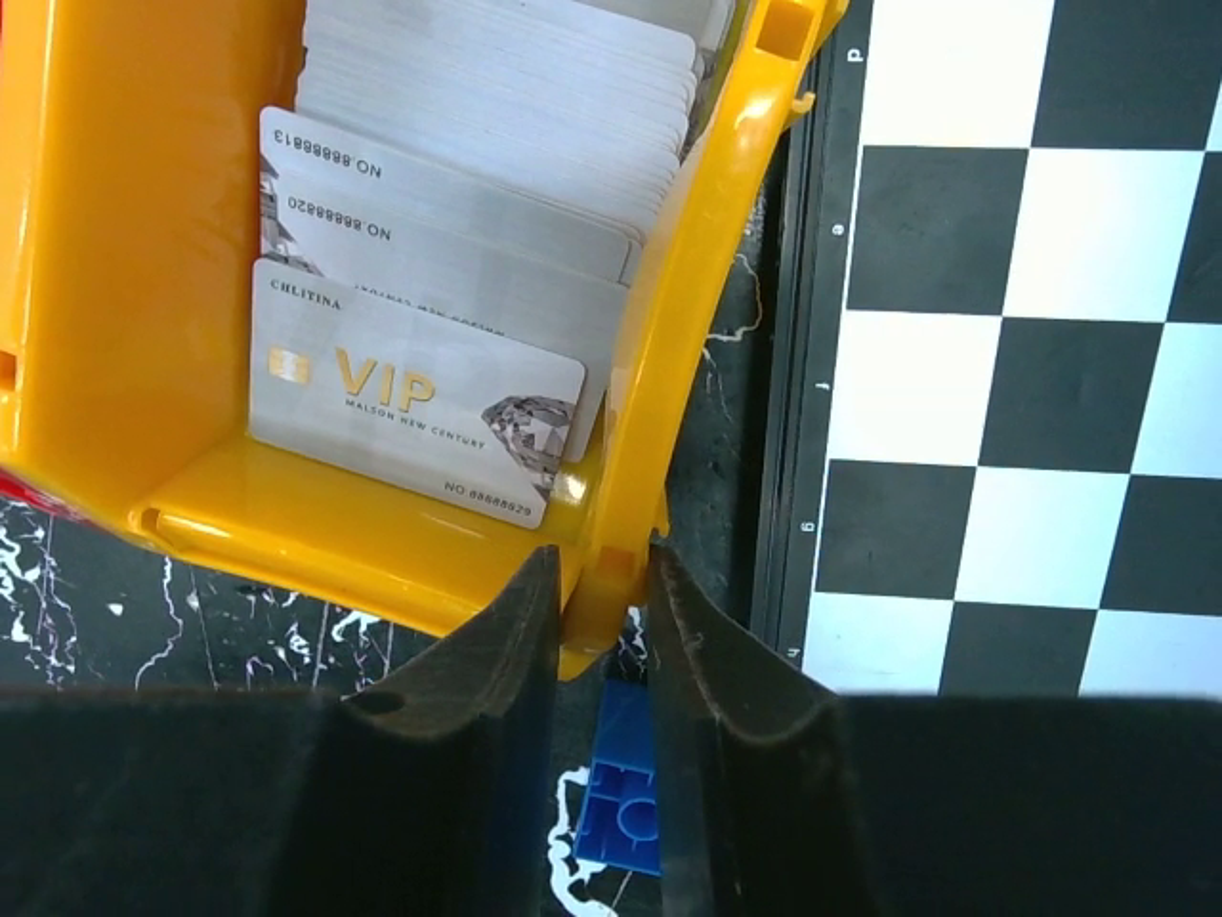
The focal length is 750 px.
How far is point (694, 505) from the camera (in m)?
0.209
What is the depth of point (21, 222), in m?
0.120
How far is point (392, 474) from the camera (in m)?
0.205
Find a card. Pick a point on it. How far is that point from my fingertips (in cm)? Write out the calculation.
Where the fingertips would meet: pixel (604, 566), depth ≈ 14.9 cm
Card: pixel (413, 400), depth ≈ 19.4 cm
Forward = object depth - fingertip depth = 19.4 - 14.9 = 4.5 cm
Right of the fingertips ≈ -5.0 cm
Down from the fingertips ≈ -3.7 cm
Straight-line distance = √(forward² + right² + down²) = √(4.5² + (-5.0)² + (-3.7)²) = 7.7 cm
